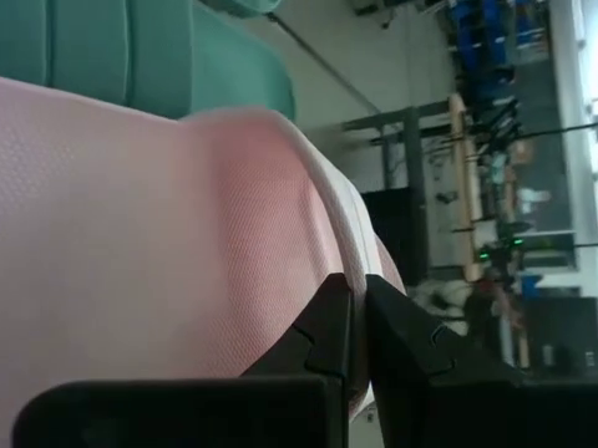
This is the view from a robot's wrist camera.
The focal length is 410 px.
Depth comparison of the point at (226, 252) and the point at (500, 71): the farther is the point at (500, 71).
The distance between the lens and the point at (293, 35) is 2.48m.
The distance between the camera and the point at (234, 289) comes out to 0.16m.
